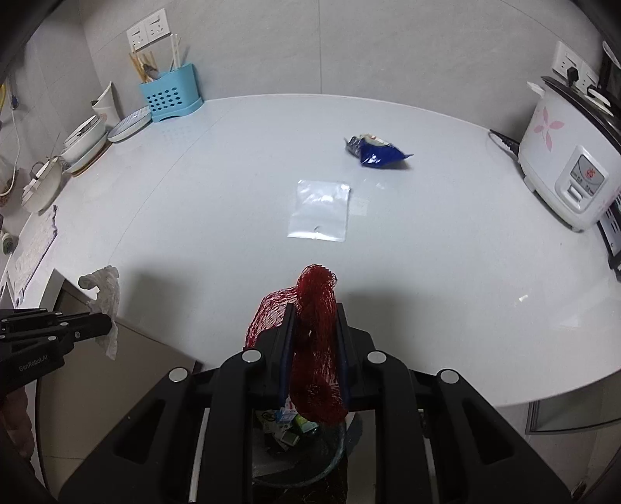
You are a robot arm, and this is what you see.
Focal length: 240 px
<question>Camera distance of the crumpled blue snack bag at (375, 151)? Reply in plain English.</question>
<answer>The distance from the camera to the crumpled blue snack bag at (375, 151) is 11.1 inches.</answer>
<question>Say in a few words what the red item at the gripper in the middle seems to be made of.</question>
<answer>Plastic mesh netting</answer>
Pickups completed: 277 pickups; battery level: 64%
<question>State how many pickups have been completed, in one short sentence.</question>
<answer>277 pickups have been completed.</answer>
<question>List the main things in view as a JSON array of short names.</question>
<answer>["rice cooker", "utensil holder", "utensils", "snack bag", "clear plastic packet", "red mesh bag", "stacked dishes", "wall outlets", "white counter", "crumpled tissue", "trash bin", "black grippers"]</answer>
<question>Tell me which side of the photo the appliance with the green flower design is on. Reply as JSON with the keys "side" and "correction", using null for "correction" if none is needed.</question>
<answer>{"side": "right", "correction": "The flower design is pink, not green."}</answer>
